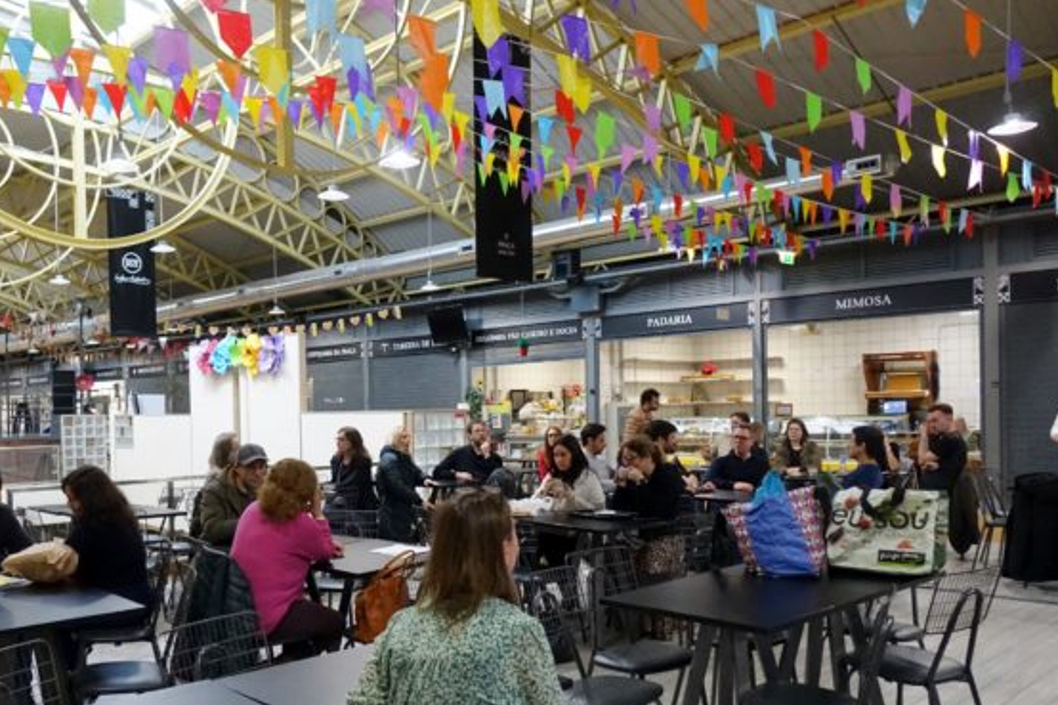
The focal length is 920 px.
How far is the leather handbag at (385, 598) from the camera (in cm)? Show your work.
Opposite edges: (412, 560), (352, 625)
Real span ~ 36.4 cm
Apparent span = sqrt((412 - 352)**2 + (625 - 560)**2) = 88 px
Distance = focal length * real span / apparent span = 920 * 36.4 / 88 = 380.5 cm
